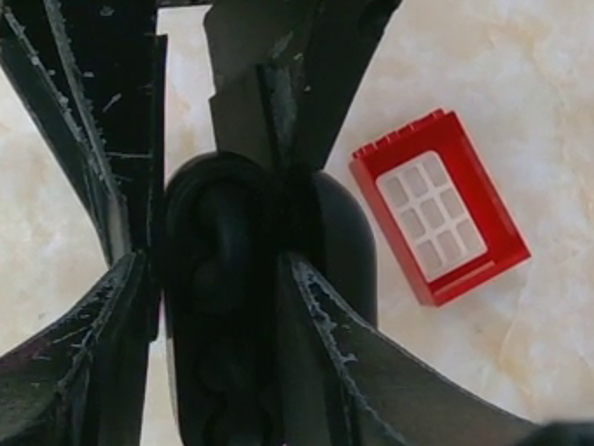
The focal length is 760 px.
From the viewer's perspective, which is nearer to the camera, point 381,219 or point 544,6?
point 381,219

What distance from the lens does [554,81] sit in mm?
496

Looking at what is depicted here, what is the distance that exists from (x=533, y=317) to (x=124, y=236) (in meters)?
0.386

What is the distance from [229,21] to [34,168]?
30.6cm

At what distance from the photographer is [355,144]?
47.2 centimetres

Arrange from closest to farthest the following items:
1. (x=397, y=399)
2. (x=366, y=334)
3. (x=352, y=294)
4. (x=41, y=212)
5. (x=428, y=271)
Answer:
1. (x=397, y=399)
2. (x=366, y=334)
3. (x=352, y=294)
4. (x=41, y=212)
5. (x=428, y=271)

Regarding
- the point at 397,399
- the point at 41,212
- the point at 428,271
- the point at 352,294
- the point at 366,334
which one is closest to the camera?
the point at 397,399

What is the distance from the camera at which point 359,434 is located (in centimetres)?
6.8

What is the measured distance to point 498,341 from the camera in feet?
1.576

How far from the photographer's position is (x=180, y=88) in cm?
45.6

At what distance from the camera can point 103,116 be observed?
0.129m

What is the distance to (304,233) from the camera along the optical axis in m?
0.142

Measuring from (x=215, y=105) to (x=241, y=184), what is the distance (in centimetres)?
4.3

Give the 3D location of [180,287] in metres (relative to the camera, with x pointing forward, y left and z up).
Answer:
(0.146, 0.023, -0.012)

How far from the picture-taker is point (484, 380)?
478mm

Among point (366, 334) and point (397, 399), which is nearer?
point (397, 399)

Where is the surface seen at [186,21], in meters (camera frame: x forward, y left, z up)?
(0.458, 0.069, 0.125)

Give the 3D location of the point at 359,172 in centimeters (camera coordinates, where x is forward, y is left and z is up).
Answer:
(45.8, -3.6, 3.1)

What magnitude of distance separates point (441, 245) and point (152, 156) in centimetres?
35.8

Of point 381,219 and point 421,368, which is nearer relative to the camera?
point 421,368

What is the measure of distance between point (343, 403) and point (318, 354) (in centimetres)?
1.6

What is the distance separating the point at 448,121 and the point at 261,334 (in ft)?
1.090

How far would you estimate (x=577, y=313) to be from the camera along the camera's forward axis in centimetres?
49.0
